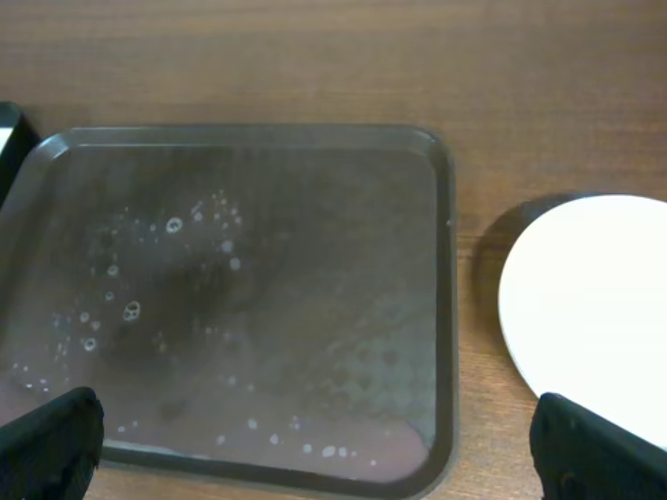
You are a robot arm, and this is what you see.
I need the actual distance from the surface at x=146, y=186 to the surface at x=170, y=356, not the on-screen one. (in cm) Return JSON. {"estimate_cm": 17.0}
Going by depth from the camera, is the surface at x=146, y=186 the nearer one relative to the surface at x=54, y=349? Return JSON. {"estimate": false}
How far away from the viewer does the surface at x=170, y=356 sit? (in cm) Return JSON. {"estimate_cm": 34.5}
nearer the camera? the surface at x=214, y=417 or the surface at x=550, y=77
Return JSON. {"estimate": "surface at x=214, y=417"}
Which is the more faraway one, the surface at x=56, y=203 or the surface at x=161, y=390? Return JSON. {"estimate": "surface at x=56, y=203"}
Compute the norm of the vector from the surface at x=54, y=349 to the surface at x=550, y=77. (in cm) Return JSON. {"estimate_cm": 51.1}
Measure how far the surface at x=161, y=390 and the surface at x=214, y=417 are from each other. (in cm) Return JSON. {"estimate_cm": 4.7}
